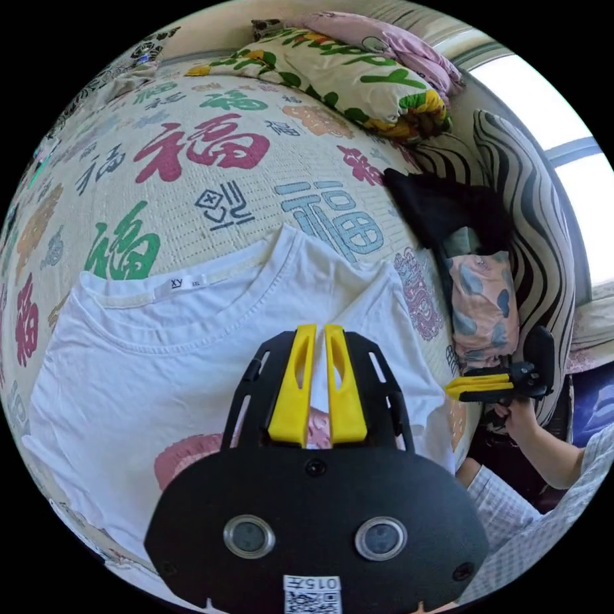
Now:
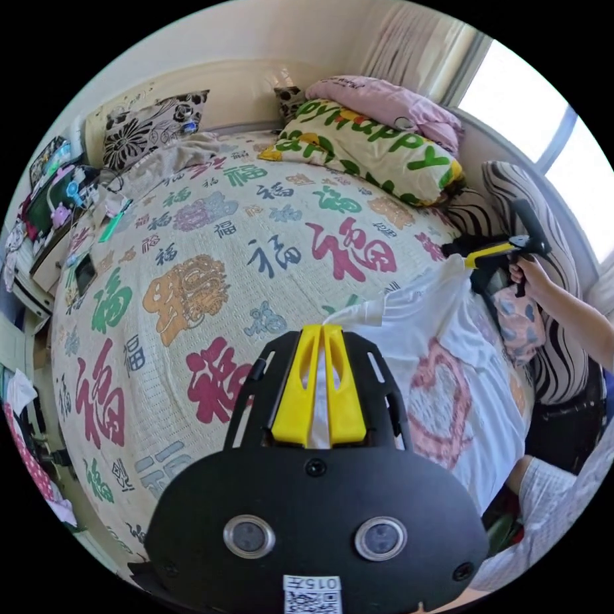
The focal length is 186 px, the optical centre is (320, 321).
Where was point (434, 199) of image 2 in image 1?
[391, 121]
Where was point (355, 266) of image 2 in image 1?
[178, 162]
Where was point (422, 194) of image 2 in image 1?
[372, 109]
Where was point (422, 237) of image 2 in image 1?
[352, 151]
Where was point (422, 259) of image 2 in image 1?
[330, 168]
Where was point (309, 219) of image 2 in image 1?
[172, 119]
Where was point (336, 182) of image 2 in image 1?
[256, 88]
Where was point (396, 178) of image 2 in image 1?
[343, 89]
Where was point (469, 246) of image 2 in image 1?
[429, 185]
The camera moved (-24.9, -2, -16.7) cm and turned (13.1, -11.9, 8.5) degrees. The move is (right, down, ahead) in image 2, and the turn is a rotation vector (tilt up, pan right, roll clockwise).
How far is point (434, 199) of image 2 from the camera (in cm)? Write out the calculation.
Match in image 1: (391, 121)
Lens distortion: too large to triangulate
Depth by eye: about 52.5 cm
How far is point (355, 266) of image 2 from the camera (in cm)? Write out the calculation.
Match in image 1: (178, 162)
Lens distortion: too large to triangulate
Depth by eye: about 38.7 cm
